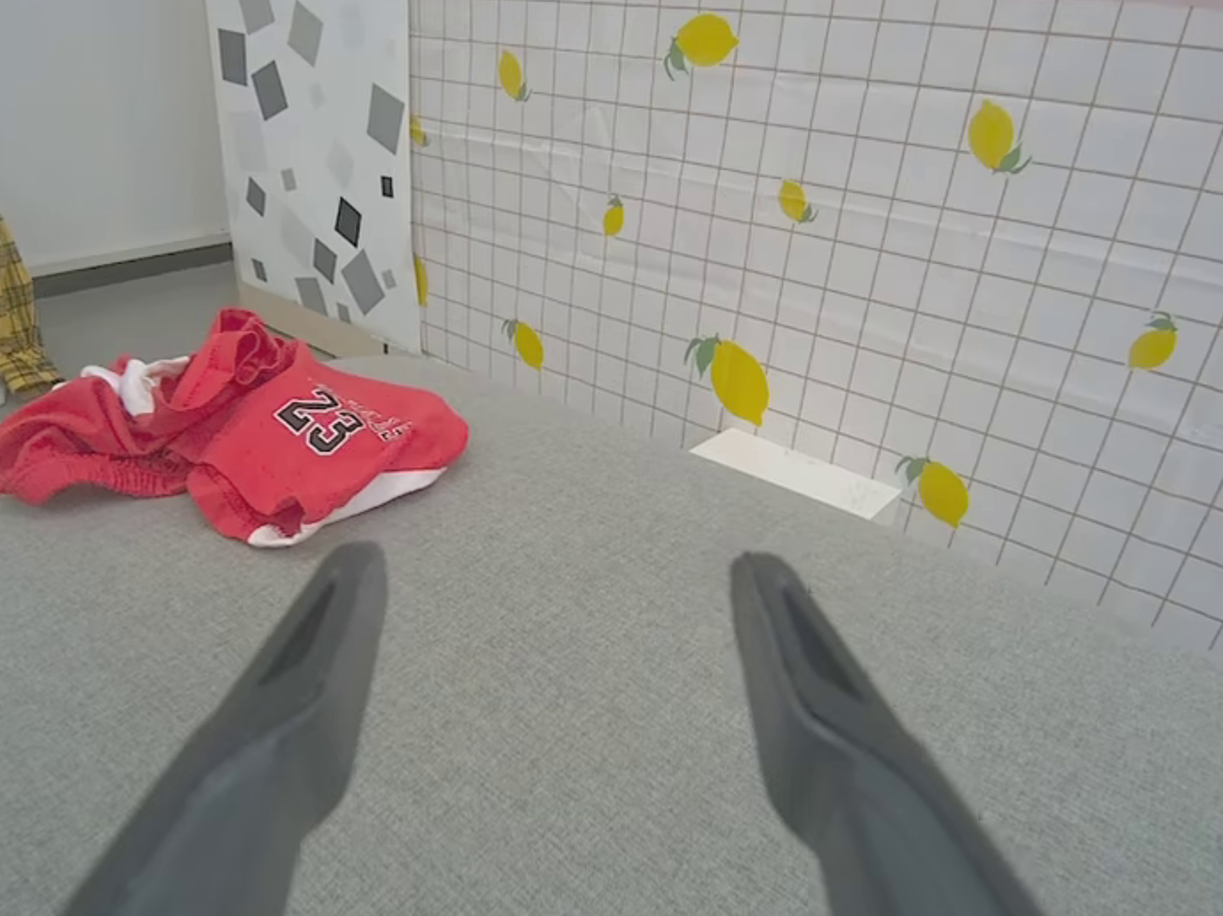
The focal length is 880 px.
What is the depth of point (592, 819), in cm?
27.4
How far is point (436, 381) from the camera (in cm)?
61.3
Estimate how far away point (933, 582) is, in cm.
40.3
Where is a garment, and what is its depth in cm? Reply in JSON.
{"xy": [225, 424], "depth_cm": 43.5}
